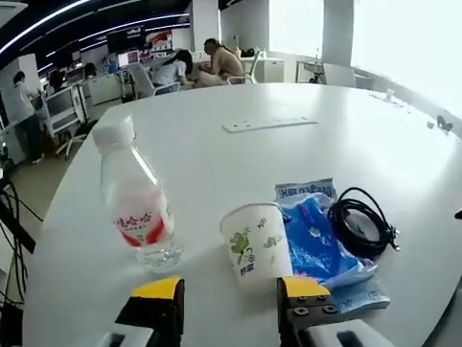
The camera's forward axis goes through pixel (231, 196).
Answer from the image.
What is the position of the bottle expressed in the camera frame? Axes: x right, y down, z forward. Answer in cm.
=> [-7.4, 0.7, 14.2]
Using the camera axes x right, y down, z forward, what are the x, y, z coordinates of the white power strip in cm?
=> [3.1, -17.4, 52.2]
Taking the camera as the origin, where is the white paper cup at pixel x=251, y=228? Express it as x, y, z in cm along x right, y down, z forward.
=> [1.9, 3.6, 19.0]
